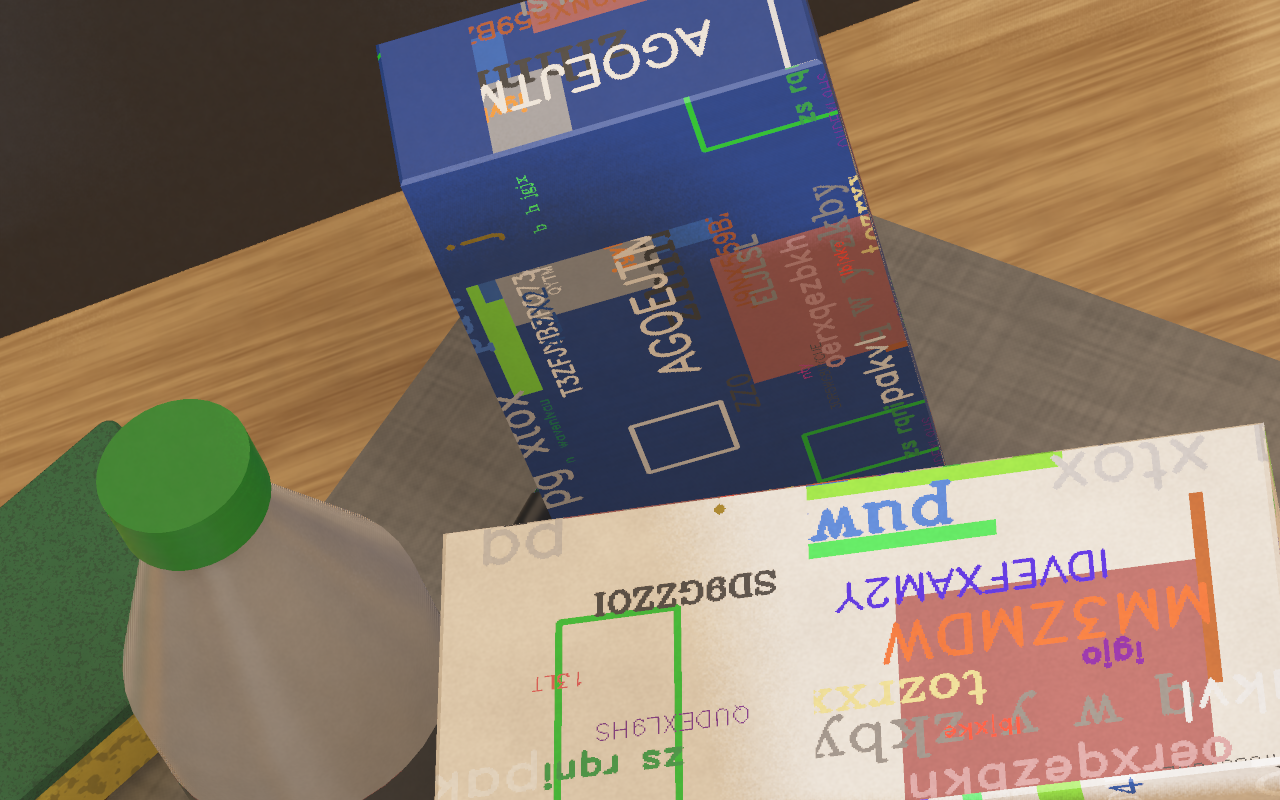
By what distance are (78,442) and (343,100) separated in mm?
255

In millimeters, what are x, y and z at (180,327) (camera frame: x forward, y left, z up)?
(997, 120, 19)

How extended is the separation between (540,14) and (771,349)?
0.310 feet

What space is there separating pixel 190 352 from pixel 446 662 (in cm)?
38.1

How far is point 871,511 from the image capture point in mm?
622

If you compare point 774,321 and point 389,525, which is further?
point 389,525

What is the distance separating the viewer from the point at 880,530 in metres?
0.619

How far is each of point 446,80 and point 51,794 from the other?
22.3cm

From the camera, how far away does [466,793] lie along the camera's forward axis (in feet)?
1.997

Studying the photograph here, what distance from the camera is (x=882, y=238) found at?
959 millimetres

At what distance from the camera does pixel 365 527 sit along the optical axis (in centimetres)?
75.6

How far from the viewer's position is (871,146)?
978mm

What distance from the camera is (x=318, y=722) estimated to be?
737 mm

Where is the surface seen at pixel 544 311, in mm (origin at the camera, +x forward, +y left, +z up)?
(802, 20, 19)

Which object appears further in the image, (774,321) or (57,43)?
(57,43)

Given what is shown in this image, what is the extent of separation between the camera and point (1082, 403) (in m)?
0.916

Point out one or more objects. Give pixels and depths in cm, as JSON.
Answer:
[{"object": "box", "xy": [658, 247], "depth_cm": 79.2}]

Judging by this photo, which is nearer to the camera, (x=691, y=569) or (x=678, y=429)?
(x=691, y=569)
